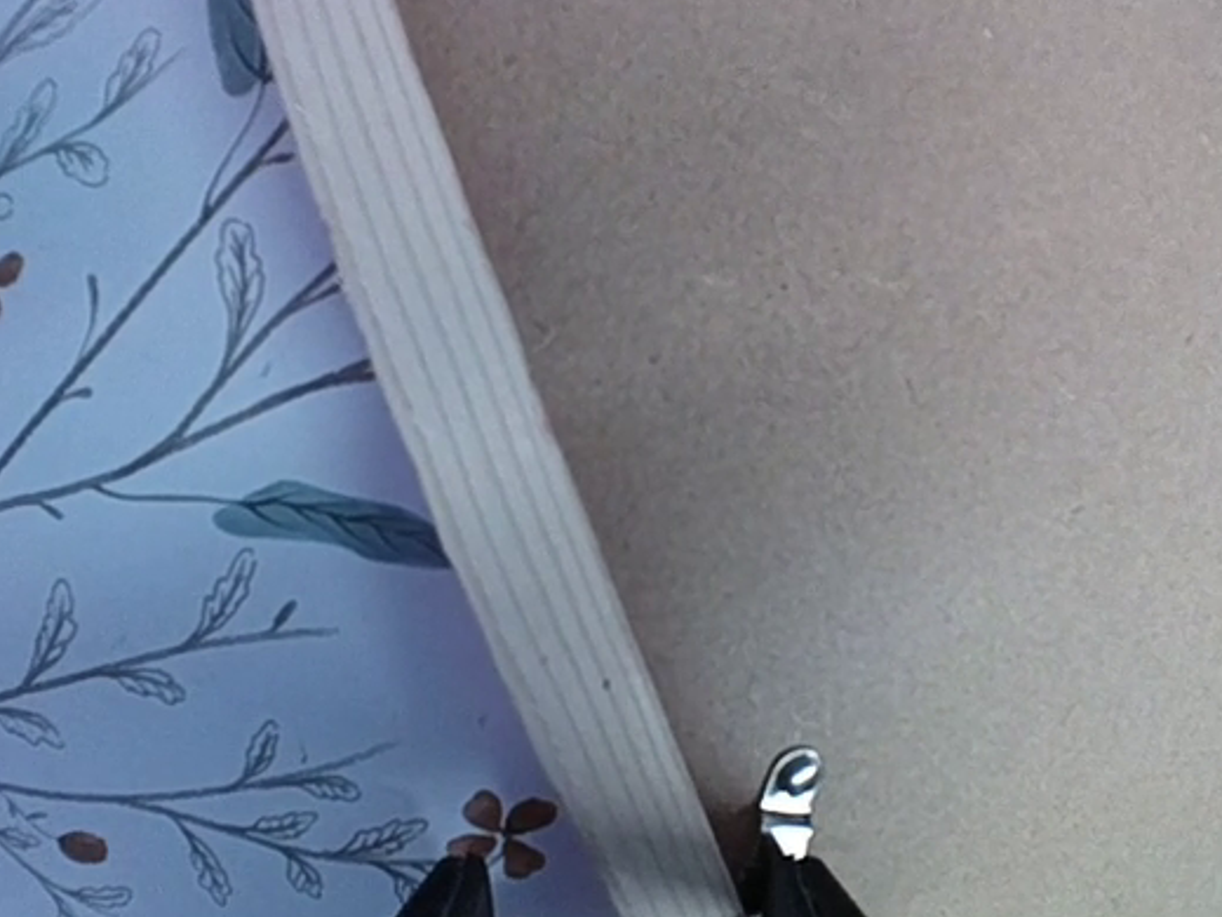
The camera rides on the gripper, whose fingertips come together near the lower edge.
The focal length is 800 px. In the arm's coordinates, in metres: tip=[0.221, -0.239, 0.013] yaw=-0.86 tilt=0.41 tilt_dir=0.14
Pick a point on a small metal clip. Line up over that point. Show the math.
Small metal clip: at (788, 793)
Going straight down, the gripper lands at: (630, 893)
Offset right in the picture ≈ 0.022 m
Offset up in the picture ≈ 0.010 m
Picture right, in the arm's axes = (cos(yaw), sin(yaw)) = (cos(-0.86), sin(-0.86)) = (0.652, -0.758)
Picture up, in the arm's axes = (-sin(yaw), cos(yaw)) = (0.758, 0.652)
Move = offset right × picture right + offset up × picture up = 0.022 × (0.652, -0.758) + 0.010 × (0.758, 0.652) = (0.022, -0.010) m
Goal = tip + move = (0.221, -0.239) + (0.022, -0.010) = (0.243, -0.249) m
Distance to move = √(0.022² + (-0.010)²) = 0.024 m
Lined up already (within 0.02 m)? 0.024 ≥ 0.02, so no
